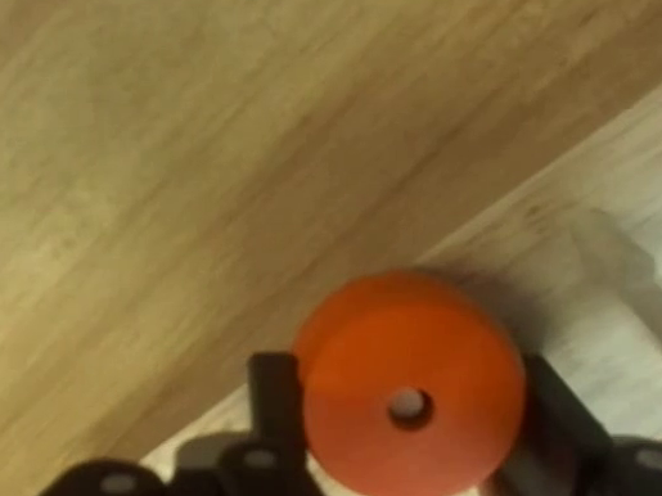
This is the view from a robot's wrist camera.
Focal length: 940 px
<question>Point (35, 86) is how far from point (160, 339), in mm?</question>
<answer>54 millimeters</answer>
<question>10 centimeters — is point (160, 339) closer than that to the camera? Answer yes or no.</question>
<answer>no</answer>
